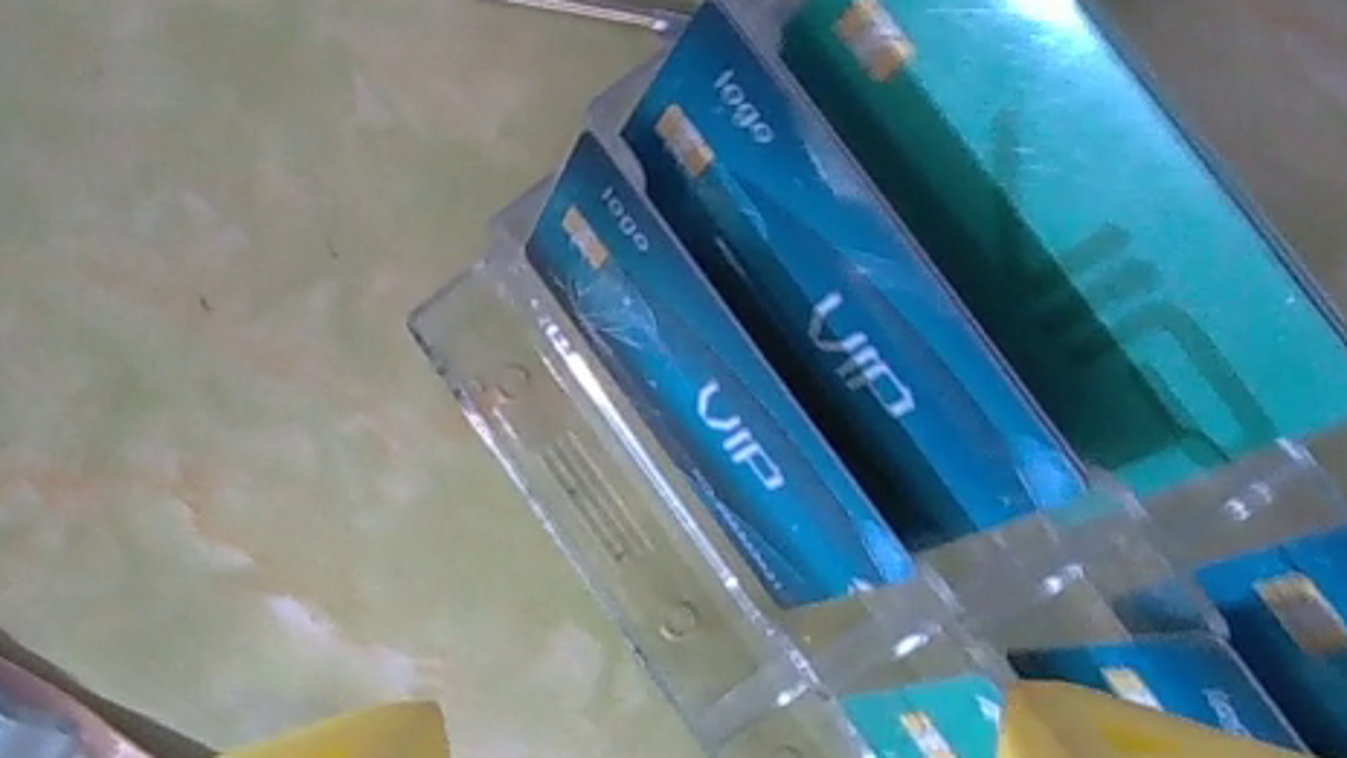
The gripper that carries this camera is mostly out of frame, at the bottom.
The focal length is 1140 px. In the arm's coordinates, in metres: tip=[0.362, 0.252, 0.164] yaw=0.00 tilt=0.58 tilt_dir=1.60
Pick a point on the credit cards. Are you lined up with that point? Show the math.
Credit cards: at (1072, 155)
Where the gripper would land: (734, 586)
Error right in the image ≈ 0.046 m
Error up in the image ≈ 0.061 m
Image right, in the arm's axes = (cos(yaw), sin(yaw)) = (cos(0.00), sin(0.00)) = (1.000, 0.000)
Image up, in the arm's axes = (-sin(yaw), cos(yaw)) = (0.000, 1.000)
Move = error right × image right + error up × image up = 0.046 × (1.000, 0.000) + 0.061 × (0.000, 1.000) = (0.046, 0.061) m
Goal = tip + move = (0.362, 0.252) + (0.046, 0.061) = (0.408, 0.313) m
Distance to move = √(0.046² + 0.061²) = 0.076 m
Lined up (within 0.02 m)? 0.076 ≥ 0.02, so no
